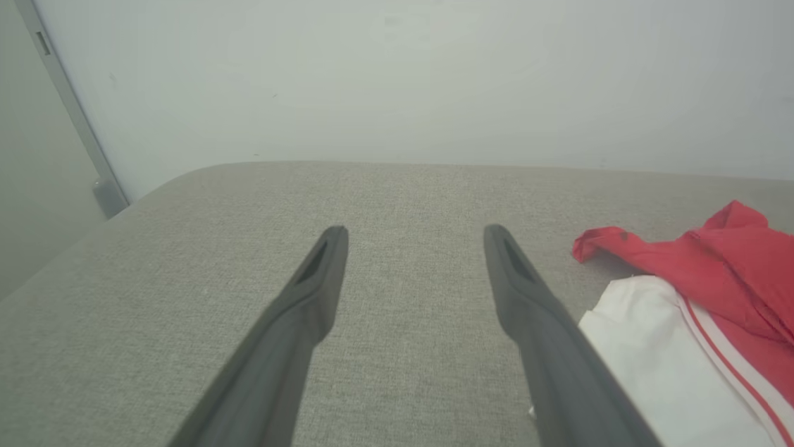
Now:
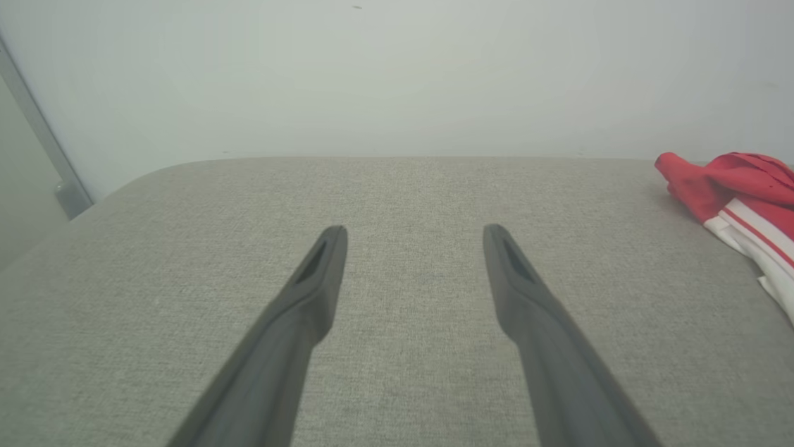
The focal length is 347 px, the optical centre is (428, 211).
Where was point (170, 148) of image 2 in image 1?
[204, 150]
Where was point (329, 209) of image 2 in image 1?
[361, 211]
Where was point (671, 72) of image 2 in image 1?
[693, 87]
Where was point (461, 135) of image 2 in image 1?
[483, 144]
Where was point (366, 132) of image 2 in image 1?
[391, 140]
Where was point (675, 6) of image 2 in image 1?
[698, 24]
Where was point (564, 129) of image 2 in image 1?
[585, 141]
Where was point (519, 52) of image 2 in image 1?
[543, 66]
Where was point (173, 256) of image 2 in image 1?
[218, 250]
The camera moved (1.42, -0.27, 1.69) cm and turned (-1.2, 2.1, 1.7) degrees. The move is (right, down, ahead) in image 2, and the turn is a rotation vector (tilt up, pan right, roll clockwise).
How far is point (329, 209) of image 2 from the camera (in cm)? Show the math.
Same point in image 1: (361, 211)
Lens distortion: small
With the camera's turn undone = (361, 211) rotated by (1.2, -2.1, -1.7) degrees = (348, 206)
Parallax in x = 348 − 329 = 19 px
Pixels from centre = 348 − 428 = -80 px
Depth = (focal length × move right − pixels from centre × move ahead) / parallax = (347 × 1.42 − (-80) × 1.69) / 19 = (492.74 − (-135.2)) / 19 = 627.94 / 19 = 33.0 cm
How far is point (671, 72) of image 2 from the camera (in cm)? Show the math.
Same point in image 1: (693, 87)
Lens distortion: too large to triangulate
Depth ≈ 53.9 cm
